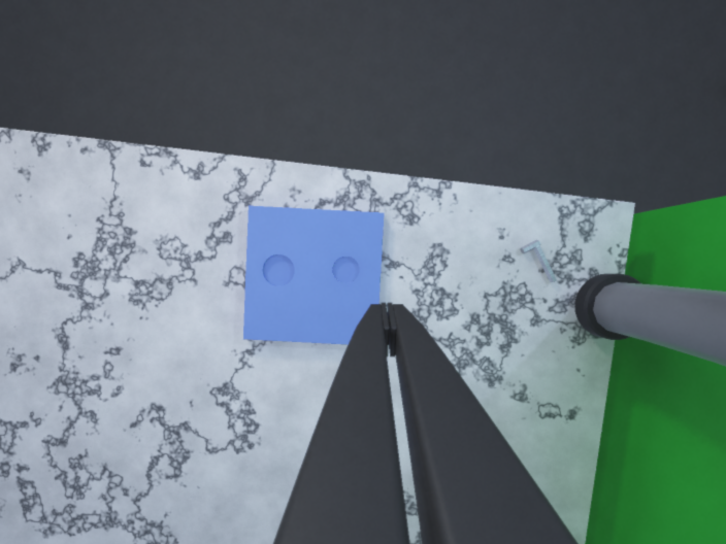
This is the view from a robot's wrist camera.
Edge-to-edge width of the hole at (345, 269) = 0.04 m
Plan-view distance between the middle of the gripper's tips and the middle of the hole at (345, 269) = 0.03 m
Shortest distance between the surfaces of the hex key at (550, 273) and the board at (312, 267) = 0.19 m
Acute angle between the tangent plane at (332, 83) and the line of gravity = 90 deg
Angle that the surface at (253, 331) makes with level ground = 0 deg
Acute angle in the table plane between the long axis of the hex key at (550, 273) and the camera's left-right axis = 63 deg
